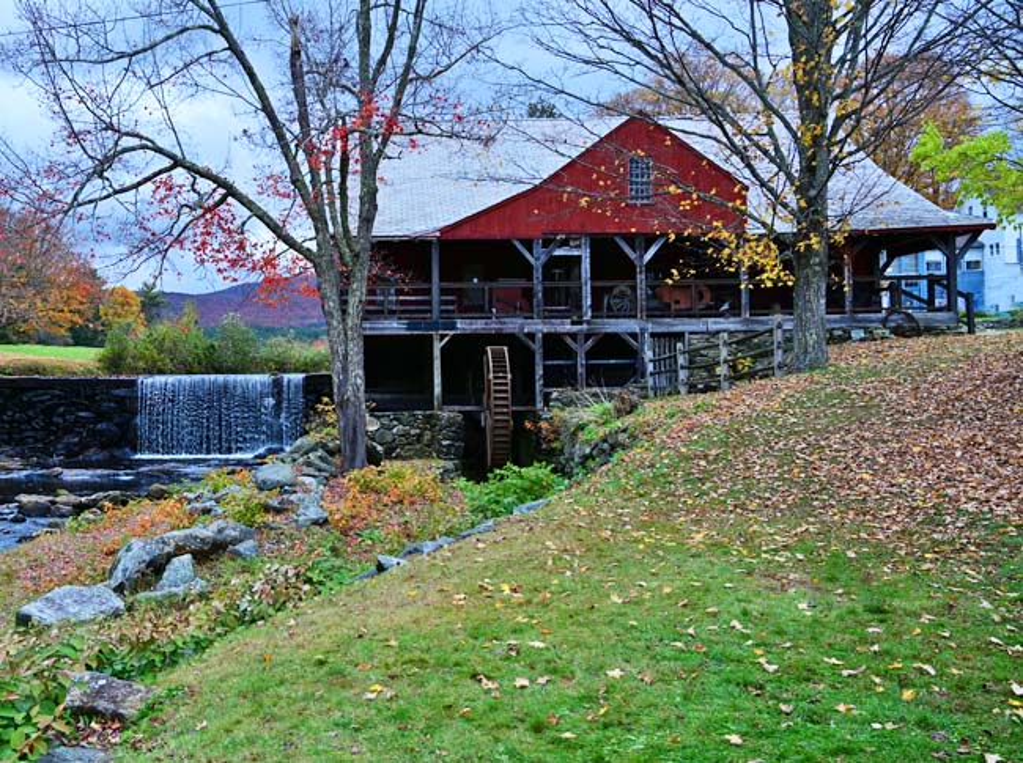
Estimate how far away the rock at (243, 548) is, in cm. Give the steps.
Endpoints: (229, 554), (257, 543)
Real size ~ 33.9 cm
Size in pixels = sqrt((257 - 229)**2 + (554 - 543)**2) = 30 px
Focal length ~ 850 px
Depth = focal length * real size / size in pixels = 850 * 33.9 / 30 = 960.5 cm
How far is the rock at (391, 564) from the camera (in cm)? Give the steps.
Endpoints: (375, 563), (406, 563)
Real size ~ 29.1 cm
Size in pixels = 406 - 375 = 31 px
Depth = focal length * real size / size in pixels = 850 * 29.1 / 31 = 797.9 cm
